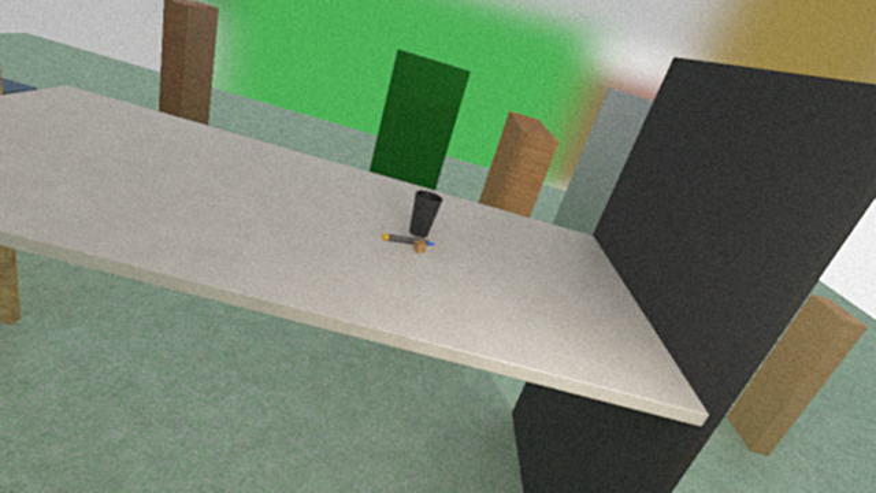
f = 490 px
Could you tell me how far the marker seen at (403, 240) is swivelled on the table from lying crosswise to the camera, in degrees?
about 14°

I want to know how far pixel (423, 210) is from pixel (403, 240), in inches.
about 4 inches

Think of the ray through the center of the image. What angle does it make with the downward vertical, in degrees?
about 66°

